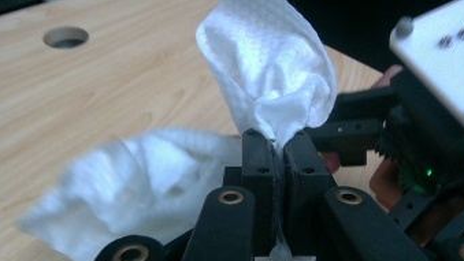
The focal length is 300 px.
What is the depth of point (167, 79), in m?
0.336
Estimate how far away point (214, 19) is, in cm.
12.4
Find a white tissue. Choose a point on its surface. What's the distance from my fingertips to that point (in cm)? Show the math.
Where the fingertips would meet: at (270, 160), depth ≈ 11.4 cm
White tissue: at (258, 40), depth ≈ 12.1 cm
Forward = object depth - fingertip depth = 12.1 - 11.4 = 0.7 cm
Right of the fingertips ≈ -0.4 cm
Down from the fingertips ≈ -4.9 cm
Straight-line distance = √(forward² + right² + down²) = √(0.7² + (-0.4)² + (-4.9)²) = 5.0 cm
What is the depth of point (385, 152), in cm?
16.4
